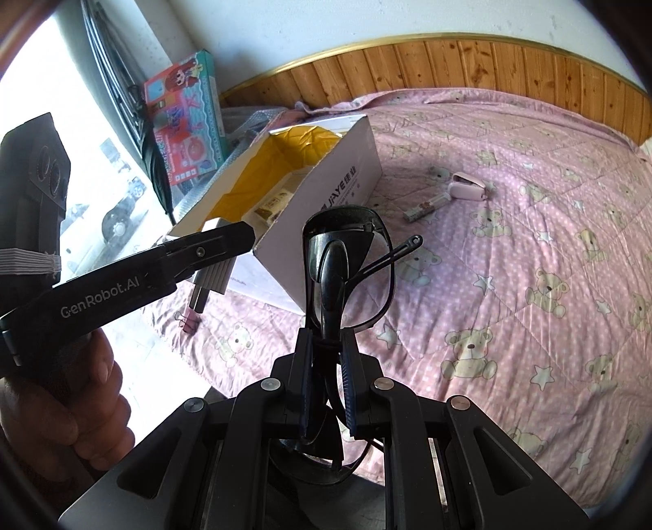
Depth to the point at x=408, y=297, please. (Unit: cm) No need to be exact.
27 centimeters
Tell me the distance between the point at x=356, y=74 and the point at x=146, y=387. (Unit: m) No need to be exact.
2.09 meters
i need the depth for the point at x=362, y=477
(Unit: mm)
176 millimeters
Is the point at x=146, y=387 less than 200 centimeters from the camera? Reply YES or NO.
YES
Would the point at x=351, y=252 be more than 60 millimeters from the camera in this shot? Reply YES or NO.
YES
